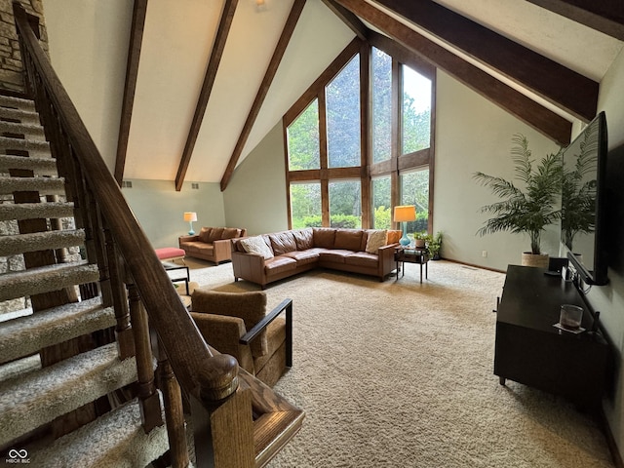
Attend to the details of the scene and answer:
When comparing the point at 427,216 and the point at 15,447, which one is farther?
the point at 427,216

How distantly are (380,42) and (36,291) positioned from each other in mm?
7358

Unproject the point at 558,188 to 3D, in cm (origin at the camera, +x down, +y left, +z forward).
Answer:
(-56, -306, 319)

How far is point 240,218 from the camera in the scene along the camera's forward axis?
868cm

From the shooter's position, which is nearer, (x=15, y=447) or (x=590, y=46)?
(x=15, y=447)

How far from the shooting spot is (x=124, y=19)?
402 centimetres

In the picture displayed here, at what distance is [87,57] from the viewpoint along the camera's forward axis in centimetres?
409

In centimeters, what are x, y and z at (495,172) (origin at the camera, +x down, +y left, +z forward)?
(-109, -324, 452)

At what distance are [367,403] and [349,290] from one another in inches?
88.2

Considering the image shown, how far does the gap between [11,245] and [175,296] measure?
1.22m

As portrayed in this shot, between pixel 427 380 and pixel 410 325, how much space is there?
884 millimetres

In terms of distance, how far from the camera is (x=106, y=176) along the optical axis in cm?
101

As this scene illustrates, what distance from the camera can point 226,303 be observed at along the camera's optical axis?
187 cm

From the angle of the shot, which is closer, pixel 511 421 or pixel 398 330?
pixel 511 421

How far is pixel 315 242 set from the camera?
5824 mm

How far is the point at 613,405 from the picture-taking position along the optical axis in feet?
4.76

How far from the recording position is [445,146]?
5141 millimetres

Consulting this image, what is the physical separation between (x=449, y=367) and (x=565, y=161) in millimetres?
2295

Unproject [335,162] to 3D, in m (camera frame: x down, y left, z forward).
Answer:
(-2.03, -0.68, 7.29)

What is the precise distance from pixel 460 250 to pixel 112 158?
25.4ft

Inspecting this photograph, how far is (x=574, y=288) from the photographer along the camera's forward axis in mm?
2254

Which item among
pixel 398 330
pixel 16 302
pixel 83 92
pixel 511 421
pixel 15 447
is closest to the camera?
pixel 15 447

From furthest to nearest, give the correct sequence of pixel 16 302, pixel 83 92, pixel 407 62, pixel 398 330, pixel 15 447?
pixel 407 62
pixel 83 92
pixel 398 330
pixel 16 302
pixel 15 447
